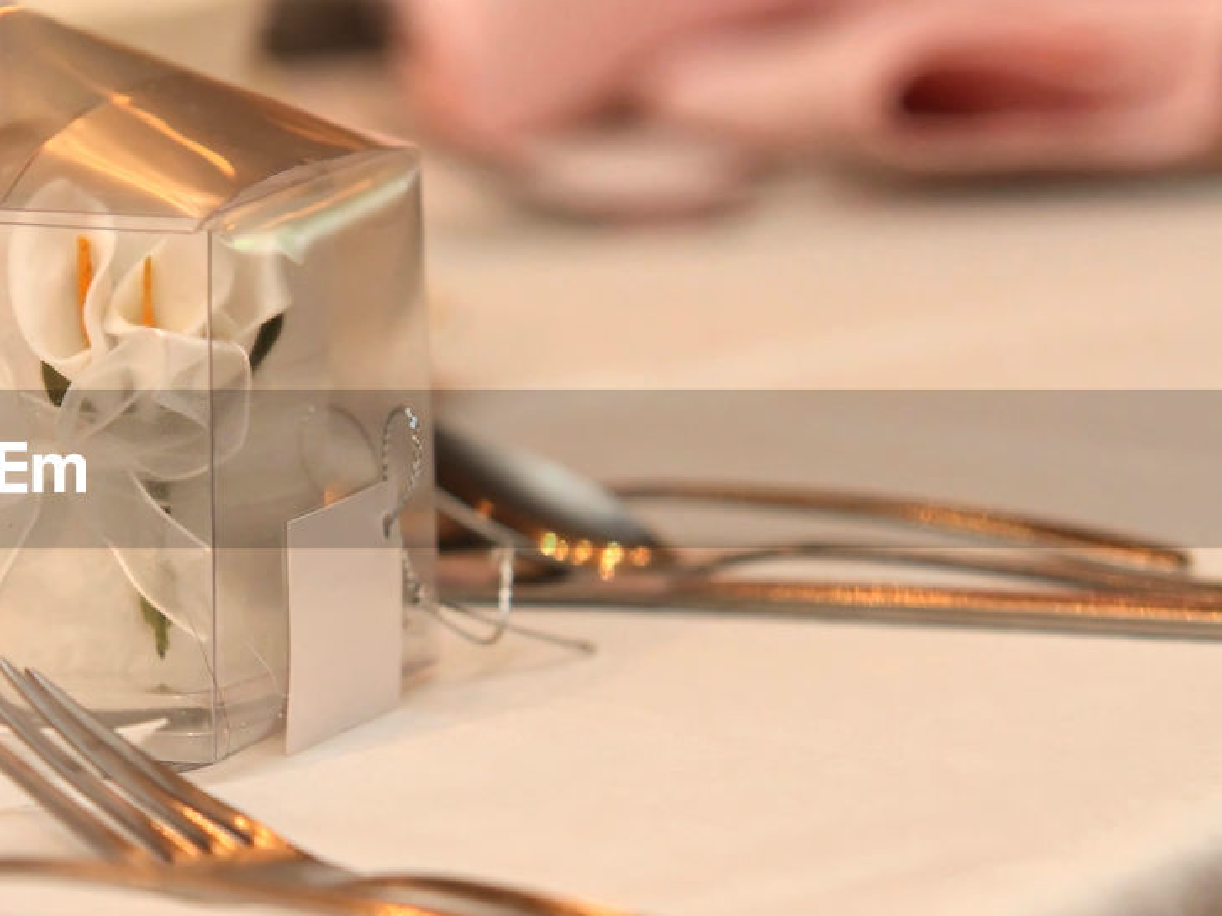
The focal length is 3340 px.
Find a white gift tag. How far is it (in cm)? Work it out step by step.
Pixel: (343, 615)
Endpoints: (323, 740), (360, 489)
Size in pixels = √((360 − 323)² + (740 − 489)²) = 254 px
Actual size ≈ 3.5 cm
Depth = focal length × actual size ÷ size in pixels = 3340 × 3.5 ÷ 254 = 46.0 cm
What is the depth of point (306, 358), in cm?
47.1
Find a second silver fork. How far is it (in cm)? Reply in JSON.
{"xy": [251, 847], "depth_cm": 40.9}
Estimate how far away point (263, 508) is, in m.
0.46
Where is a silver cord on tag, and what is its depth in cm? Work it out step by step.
Pixel: (409, 579)
Endpoints: (385, 417), (478, 646)
Size in pixels = √((478 − 385)² + (646 − 417)²) = 247 px
Actual size ≈ 3.8 cm
Depth = focal length × actual size ÷ size in pixels = 3340 × 3.8 ÷ 247 = 51.4 cm
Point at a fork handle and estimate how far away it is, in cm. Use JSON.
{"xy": [348, 910], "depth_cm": 38.5}
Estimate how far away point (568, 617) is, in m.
0.52
